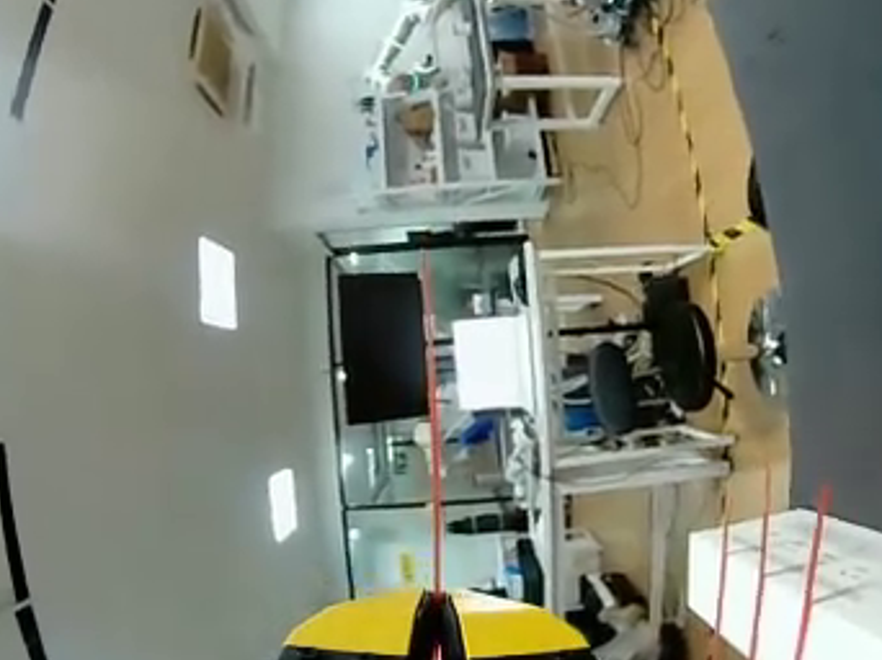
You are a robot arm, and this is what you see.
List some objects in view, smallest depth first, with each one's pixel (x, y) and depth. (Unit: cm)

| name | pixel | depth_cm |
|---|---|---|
| black office chair | [676, 375] | 151.9 |
| white workbench | [548, 480] | 179.6 |
| white cardboard box | [491, 354] | 211.2 |
| black monitor | [380, 318] | 219.9 |

